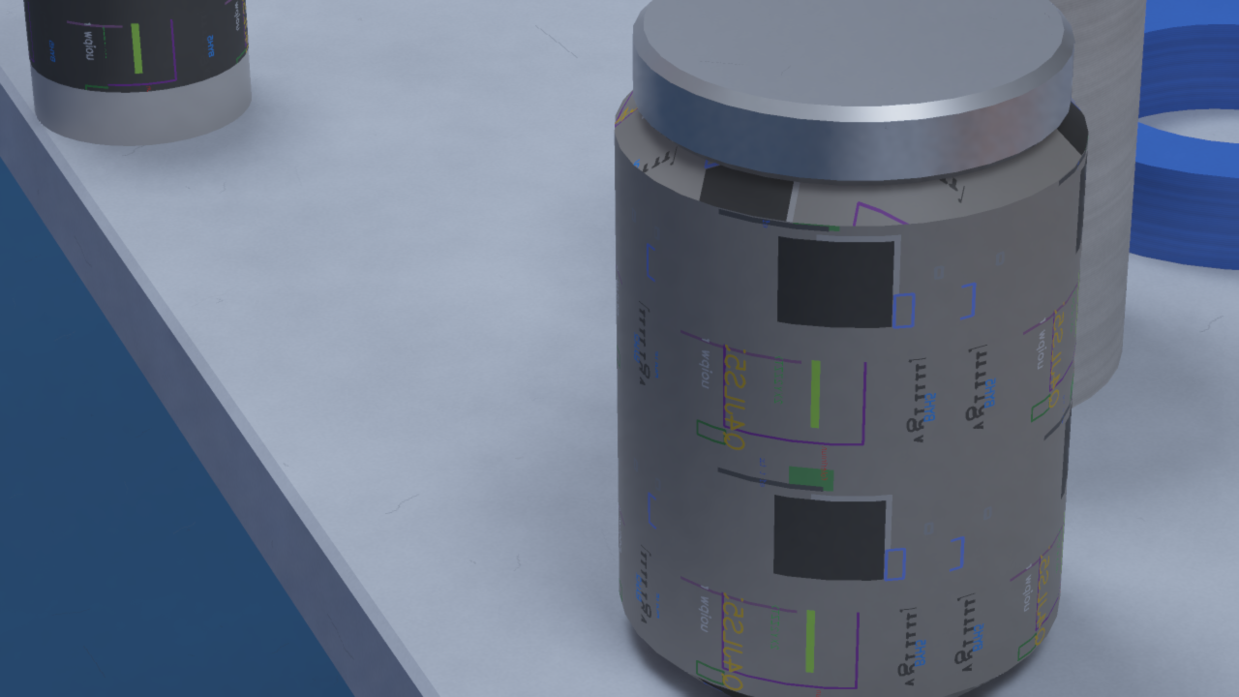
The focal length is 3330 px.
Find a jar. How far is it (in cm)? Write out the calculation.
Pixel: (846, 339)
Opposite edges: (617, 348), (1074, 348)
Apparent span = 1074 − 617 = 457 px
Actual span ≈ 8.4 cm
Distance from the camera = focal length × actual span / apparent span = 3330 × 8.4 / 457 = 61.2 cm
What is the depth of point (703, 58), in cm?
58.7
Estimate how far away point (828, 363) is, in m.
0.586
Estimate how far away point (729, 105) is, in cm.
57.4
